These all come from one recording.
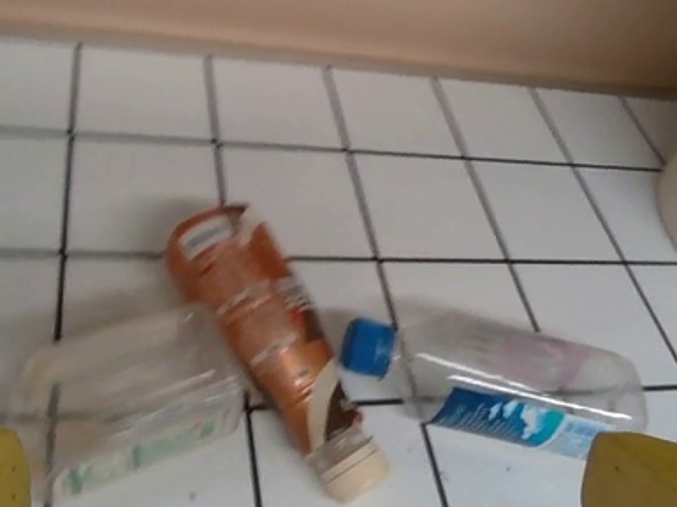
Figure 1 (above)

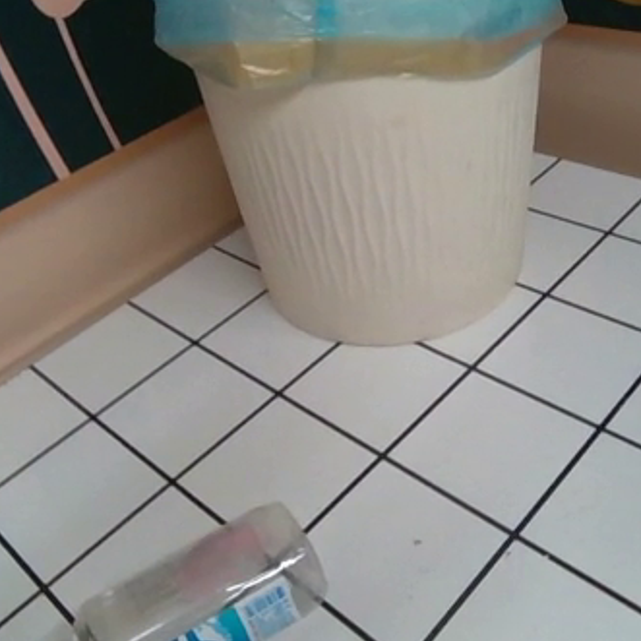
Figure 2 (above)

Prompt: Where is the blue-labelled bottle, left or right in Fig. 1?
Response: right

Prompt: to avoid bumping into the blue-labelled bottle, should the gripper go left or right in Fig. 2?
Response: right

